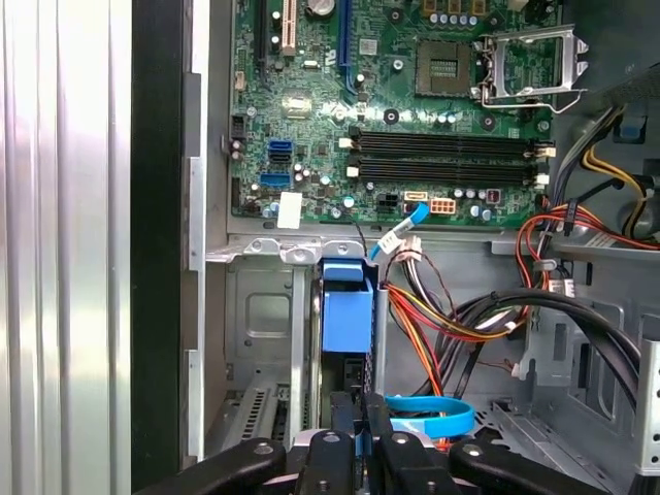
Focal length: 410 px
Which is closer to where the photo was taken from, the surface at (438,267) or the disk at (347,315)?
The disk at (347,315).
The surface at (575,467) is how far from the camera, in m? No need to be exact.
~0.25 meters.
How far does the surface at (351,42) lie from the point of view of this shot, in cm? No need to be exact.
~30 centimeters.
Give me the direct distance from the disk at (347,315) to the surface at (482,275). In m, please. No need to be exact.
~0.19 meters.
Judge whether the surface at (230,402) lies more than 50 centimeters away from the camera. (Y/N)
N.
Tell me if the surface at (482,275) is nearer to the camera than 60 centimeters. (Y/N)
Y.
